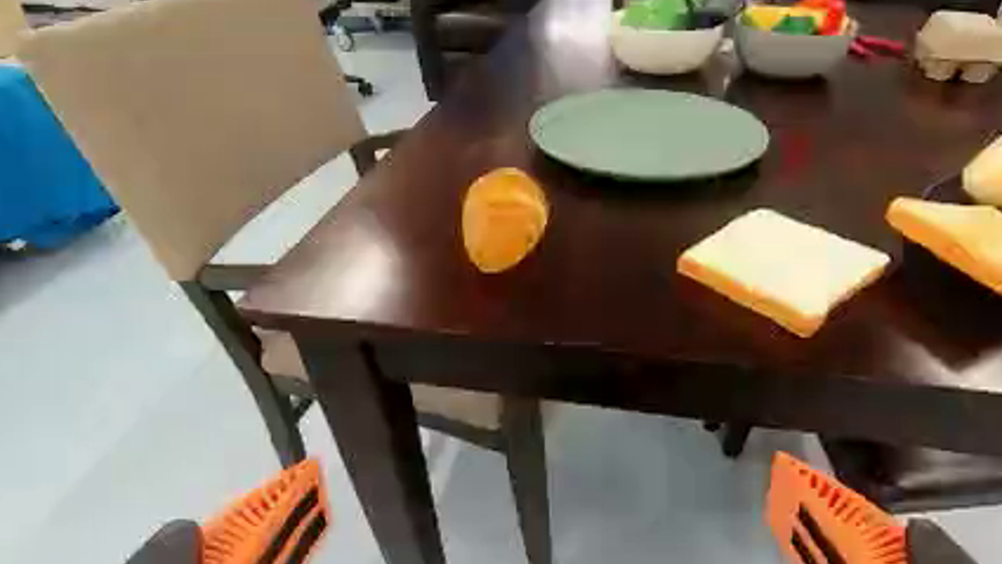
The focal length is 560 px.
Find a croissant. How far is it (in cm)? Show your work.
Location: (508, 218)
Opposite edges: (460, 220), (548, 220)
Apparent size = 548 - 460 = 88 px
True size ≈ 7.0 cm
Depth = focal length · true size / apparent size = 560 · 7.0 / 88 = 44.5 cm
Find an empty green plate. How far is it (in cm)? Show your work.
Location: (649, 138)
Opposite edges: (529, 135), (769, 135)
Apparent size = 769 - 529 = 240 px
True size ≈ 25.4 cm
Depth = focal length · true size / apparent size = 560 · 25.4 / 240 = 59.3 cm
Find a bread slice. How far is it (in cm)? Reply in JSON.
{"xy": [786, 270], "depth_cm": 39.4}
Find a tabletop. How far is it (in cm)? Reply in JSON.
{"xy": [477, 319], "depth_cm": 38.2}
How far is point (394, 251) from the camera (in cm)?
44.6
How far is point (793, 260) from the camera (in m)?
0.401
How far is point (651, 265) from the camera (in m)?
0.429
